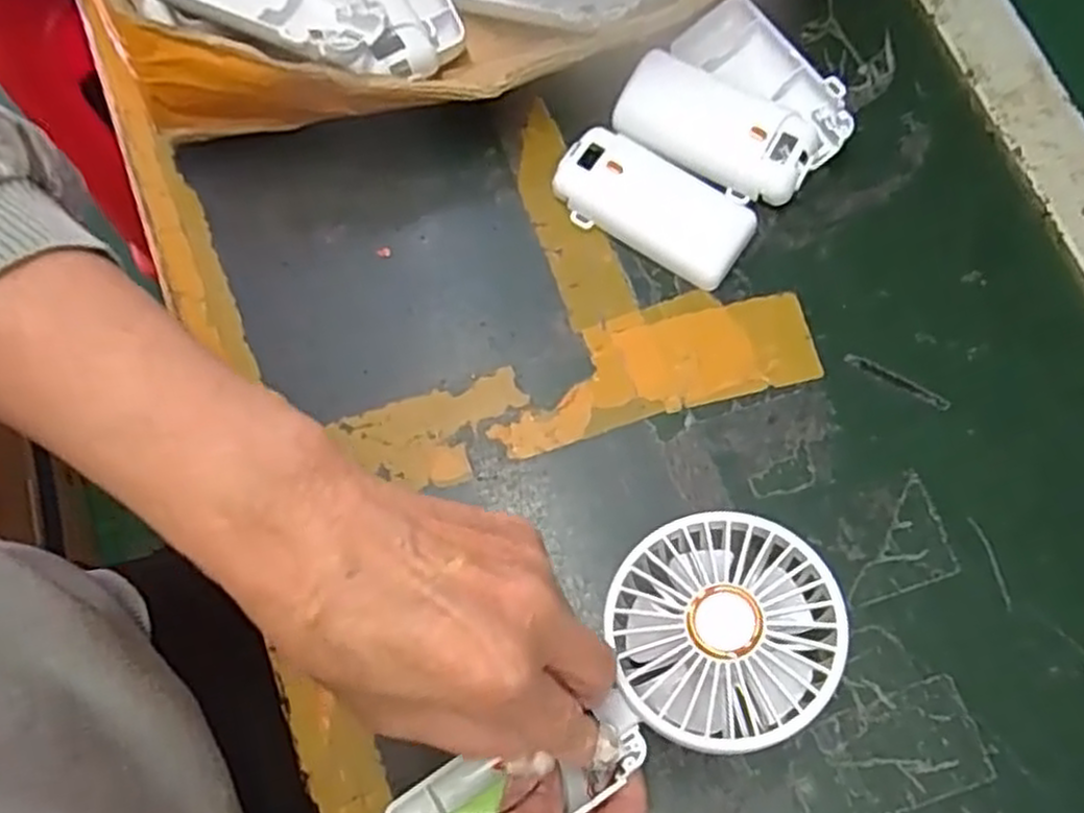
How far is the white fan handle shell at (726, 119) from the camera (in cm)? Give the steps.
Endpoints: (625, 85), (808, 173)
Physical size ~ 9.7 cm
Size in the image = sqrt((808 - 625)**2 + (173 - 85)**2) = 203 px
Focal length ~ 790 px
Depth = focal length * physical size / size in the image = 790 * 9.7 / 203 = 37.7 cm
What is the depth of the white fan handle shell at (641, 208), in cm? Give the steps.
Endpoints: (560, 160), (739, 257)
Physical size ~ 9.6 cm
Size in the image = sqrt((739 - 560)**2 + (257 - 160)**2) = 204 px
Depth = focal length * physical size / size in the image = 790 * 9.6 / 204 = 37.2 cm
